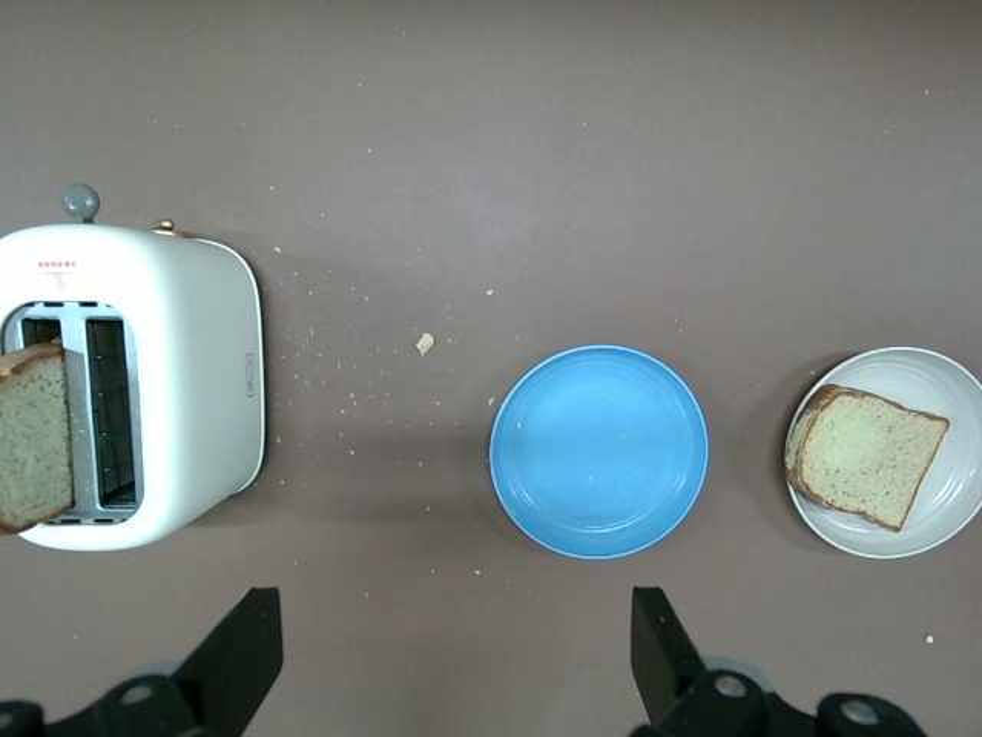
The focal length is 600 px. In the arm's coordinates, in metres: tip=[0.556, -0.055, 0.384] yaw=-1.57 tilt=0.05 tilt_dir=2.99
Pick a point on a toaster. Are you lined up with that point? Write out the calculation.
Toaster: at (155, 315)
Spot straight below the gripper: (488, 382)
Gap right in the image ≈ -0.213 m
Gap up in the image ≈ 0.073 m
Image right, in the arm's axes = (cos(yaw), sin(yaw)) = (cos(-1.57), sin(-1.57)) = (0.001, -1.000)
Image up, in the arm's axes = (-sin(yaw), cos(yaw)) = (1.000, 0.001)
Move = gap right × image right + gap up × image up = -0.213 × (0.001, -1.000) + 0.073 × (1.000, 0.001) = (0.073, 0.213) m
New position = tip + move = (0.556, -0.055) + (0.073, 0.213) = (0.629, 0.158) m
Length of the move = √(0.073² + 0.213²) = 0.225 m
Lined up (within 0.02 m)? 0.225 ≥ 0.02, so no
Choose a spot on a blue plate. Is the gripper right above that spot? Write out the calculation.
Blue plate: at (599, 436)
Spot straight below the gripper: (488, 382)
Gap right in the image ≈ 0.102 m
Gap up in the image ≈ -0.053 m
Image right, in the arm's axes = (cos(yaw), sin(yaw)) = (cos(-1.57), sin(-1.57)) = (0.001, -1.000)
Image up, in the arm's axes = (-sin(yaw), cos(yaw)) = (1.000, 0.001)
Move = gap right × image right + gap up × image up = 0.102 × (0.001, -1.000) + (-0.053) × (1.000, 0.001) = (-0.053, -0.102) m
New position = tip + move = (0.556, -0.055) + (-0.053, -0.102) = (0.503, -0.157) m
Length of the move = √((-0.053)² + (-0.102)²) = 0.115 m
Lined up (within 0.02 m)? 0.115 ≥ 0.02, so no
